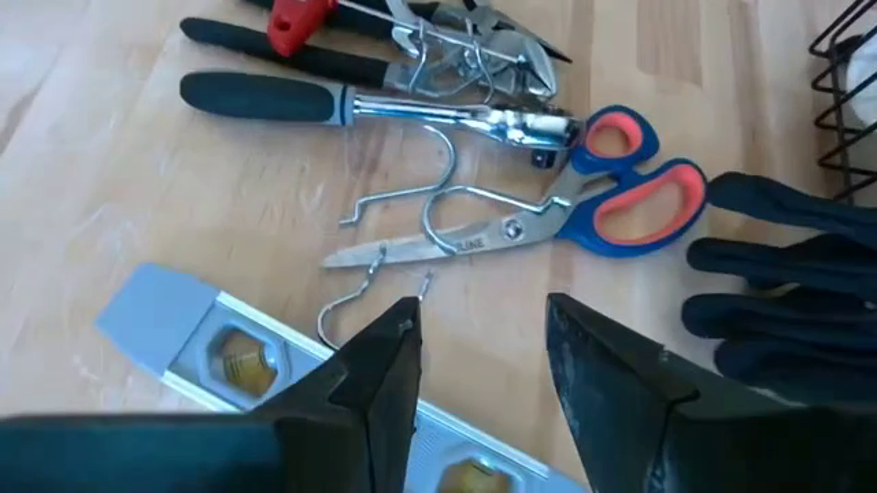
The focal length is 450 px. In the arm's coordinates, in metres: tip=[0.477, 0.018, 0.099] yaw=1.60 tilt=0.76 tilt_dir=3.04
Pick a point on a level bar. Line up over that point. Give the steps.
Level bar: pixel (235, 348)
Spot straight below the gripper: (432, 368)
Error right in the picture ≈ -0.083 m
Error up in the picture ≈ 0.004 m
Picture right, in the arm's axes = (cos(yaw), sin(yaw)) = (cos(1.60), sin(1.60)) = (-0.029, 1.000)
Picture up, in the arm's axes = (-sin(yaw), cos(yaw)) = (-1.000, -0.029)
Move = error right × picture right + error up × picture up = -0.083 × (-0.029, 1.000) + 0.004 × (-1.000, -0.029) = (-0.002, -0.083) m
New position = tip + move = (0.477, 0.018) + (-0.002, -0.083) = (0.475, -0.065) m
Length of the move = √((-0.002)² + (-0.083)²) = 0.083 m
Already lined up (within 0.02 m)? 0.083 ≥ 0.02, so no
